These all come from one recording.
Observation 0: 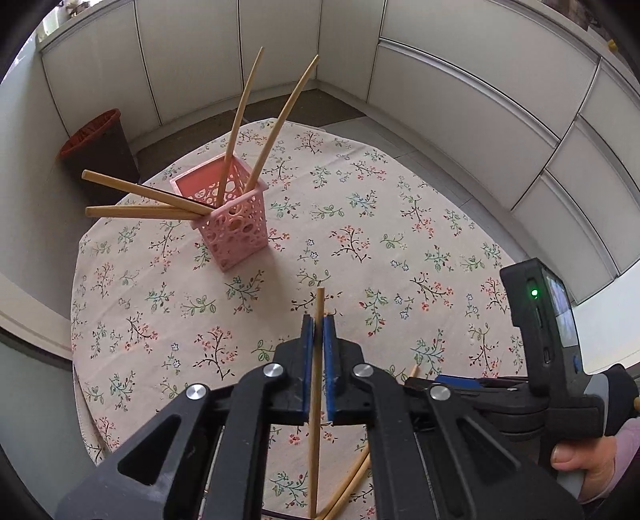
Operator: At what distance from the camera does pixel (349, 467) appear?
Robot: 17.6 cm
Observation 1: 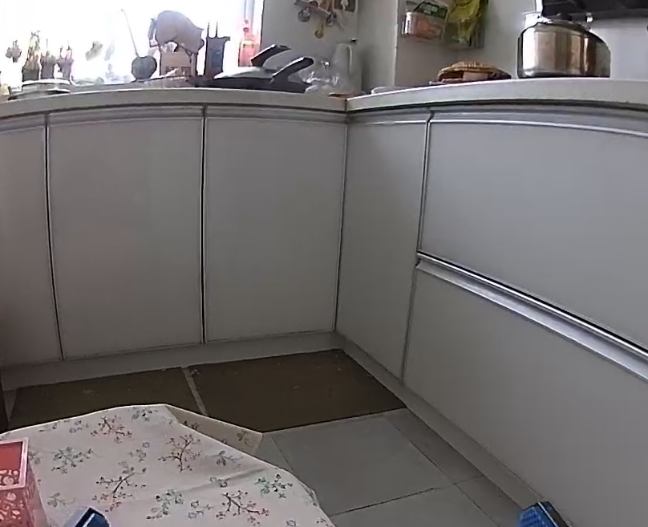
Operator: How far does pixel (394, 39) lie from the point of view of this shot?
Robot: 163.2 cm
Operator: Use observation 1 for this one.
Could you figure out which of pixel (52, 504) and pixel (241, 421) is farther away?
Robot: pixel (241, 421)
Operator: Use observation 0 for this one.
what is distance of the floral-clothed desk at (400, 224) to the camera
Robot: 32.7 cm
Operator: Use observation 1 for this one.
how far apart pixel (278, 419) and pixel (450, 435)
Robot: 40.8 cm
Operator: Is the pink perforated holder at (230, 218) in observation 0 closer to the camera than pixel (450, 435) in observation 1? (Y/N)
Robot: Y
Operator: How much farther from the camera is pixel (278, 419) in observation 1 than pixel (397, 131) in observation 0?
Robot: 23.1 cm
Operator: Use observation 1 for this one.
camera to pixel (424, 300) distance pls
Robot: 107.9 cm
